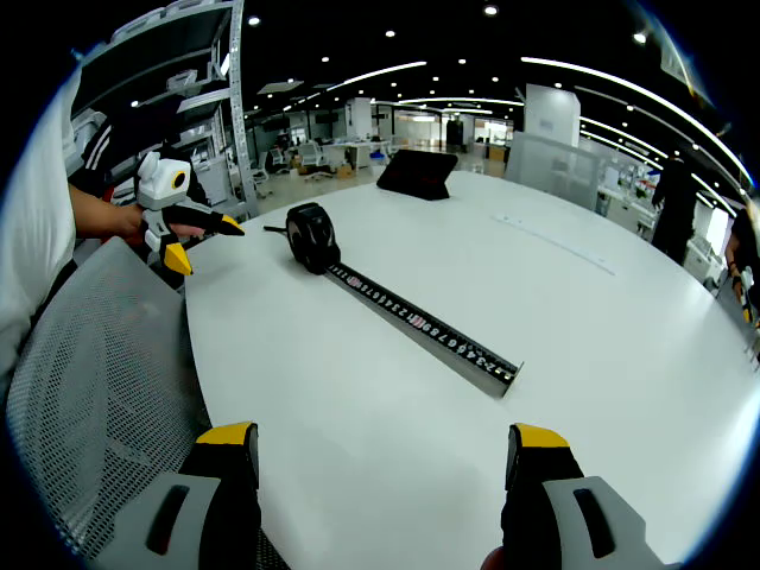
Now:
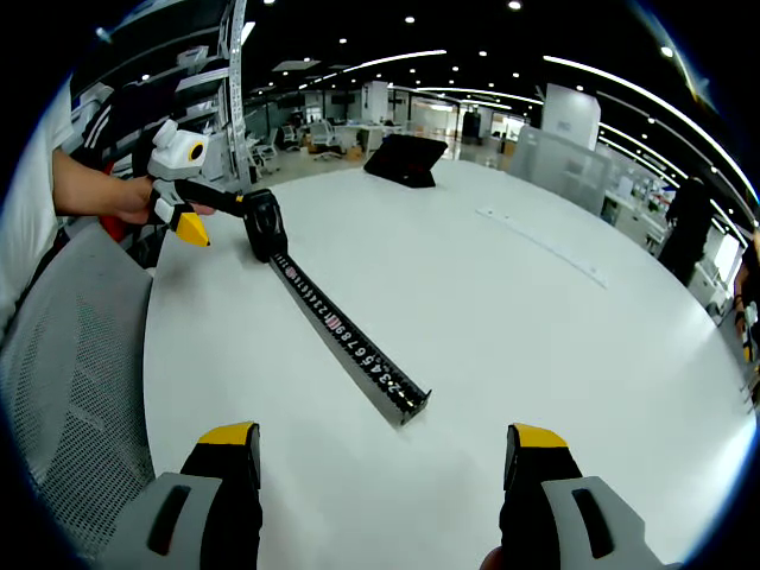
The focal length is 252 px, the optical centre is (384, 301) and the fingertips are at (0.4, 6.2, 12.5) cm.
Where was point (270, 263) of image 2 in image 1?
[325, 274]
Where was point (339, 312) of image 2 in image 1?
[421, 312]
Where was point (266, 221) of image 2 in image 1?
[323, 233]
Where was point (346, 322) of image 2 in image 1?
[431, 320]
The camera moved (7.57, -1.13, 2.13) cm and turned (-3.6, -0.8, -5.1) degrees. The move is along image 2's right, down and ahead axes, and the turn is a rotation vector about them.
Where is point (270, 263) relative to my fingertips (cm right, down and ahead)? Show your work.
In image 1: (325, 274)
Lens distortion: too large to triangulate
Depth by eye ≈ 28.8 cm
Right of the camera ≈ -14.2 cm
Down from the camera ≈ -4.8 cm
Offset = (right, down, depth) - fingertips = (-14.2, -4.8, 28.8) - (0.4, 6.2, 12.5) = (-14.6, -11.0, 16.3) cm
Between the fingers? no
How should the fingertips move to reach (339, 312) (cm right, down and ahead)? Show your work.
In image 1: (421, 312)
Lens distortion: small
Corrected for the turn = (421, 312) rotated by (3.6, 0.8, 5.1) degrees = (424, 300)
Parallax in x = 424 - 339 = 85 px
Pixels from centre = 424 - 384 = 40 px
Depth = (focal length × move right - pixels from centre × move ahead) / parallax = (252 × 7.57 - 40 × 2.13) / 85 = (1907.64 - 85.2) / 85 = 1822.44 / 85 = 21.4 cm
Right of the camera = (x - centre x) × depth / focal length = (339 - 384) × 21.4 / 252 = -3.8 cm
Down from the camera = (y - centre y) × depth / focal length = (312 - 301) × 21.4 / 252 = 0.9 cm
Offset = (right, down, depth) - fingertips = (-3.8, 0.9, 21.4) - (0.4, 6.2, 12.5) = (-4.2, -5.3, 8.9) cm
Between the fingers? no
